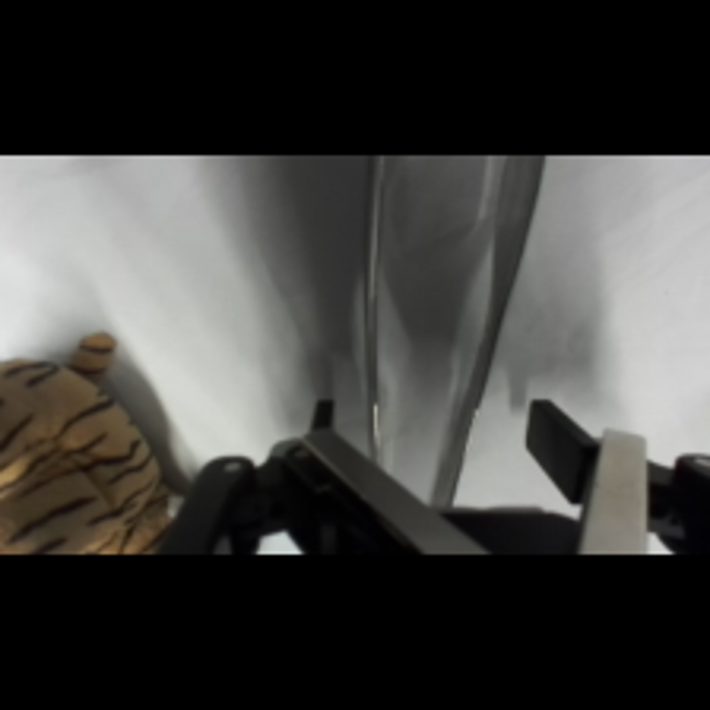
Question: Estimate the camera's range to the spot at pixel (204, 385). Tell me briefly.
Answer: From where the picture was taken, the spot at pixel (204, 385) is about 7 in away.

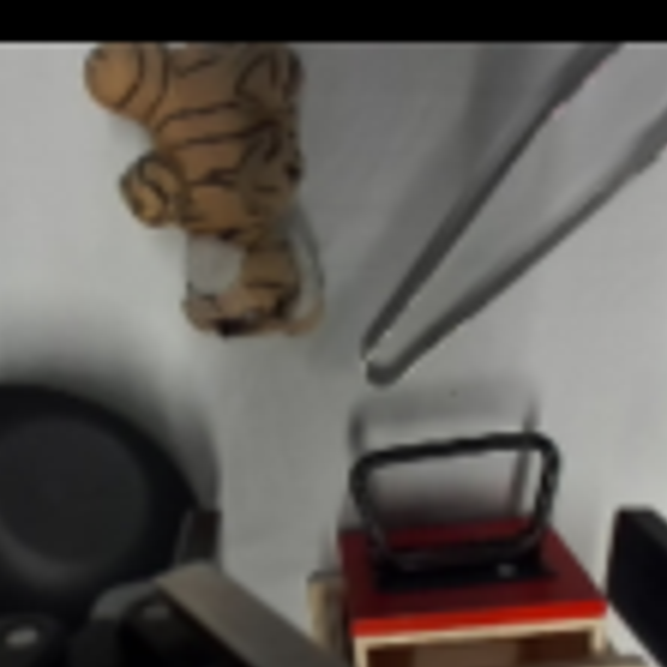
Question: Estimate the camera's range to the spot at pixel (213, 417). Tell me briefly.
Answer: From where the picture was taken, the spot at pixel (213, 417) is about 15 in away.

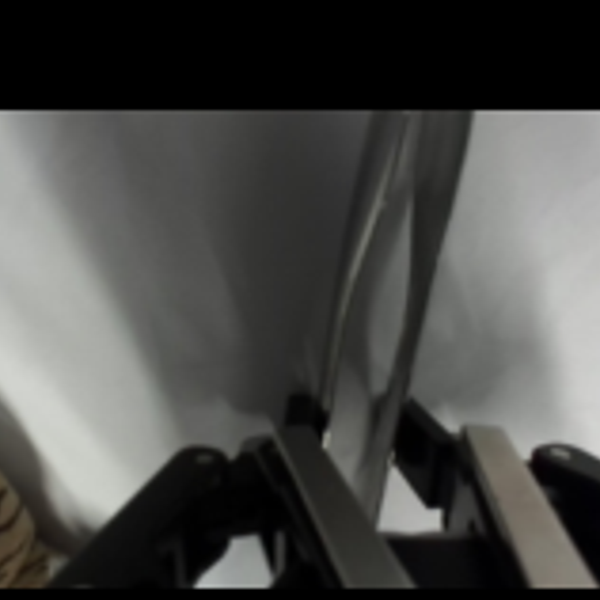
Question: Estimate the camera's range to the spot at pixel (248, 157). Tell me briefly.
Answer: From where the picture was taken, the spot at pixel (248, 157) is about 5 in away.

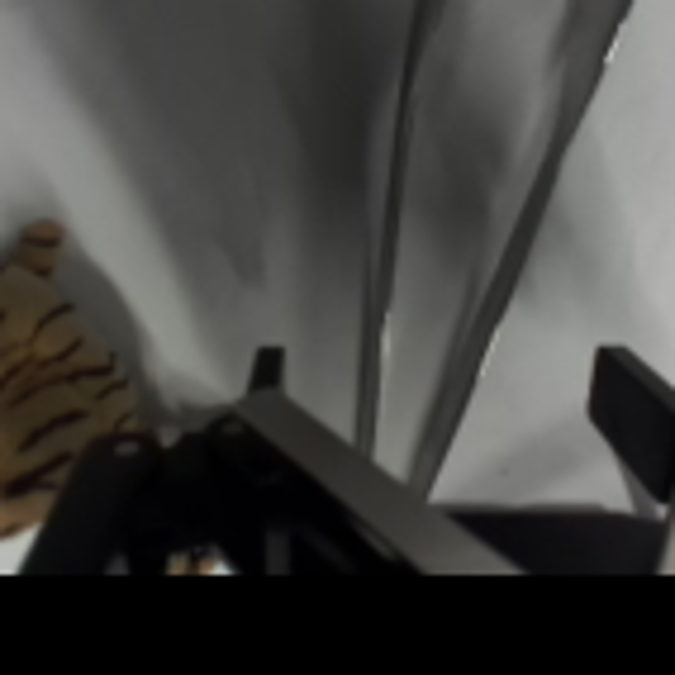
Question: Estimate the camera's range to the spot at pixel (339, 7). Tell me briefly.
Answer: From where the picture was taken, the spot at pixel (339, 7) is about 6 in away.

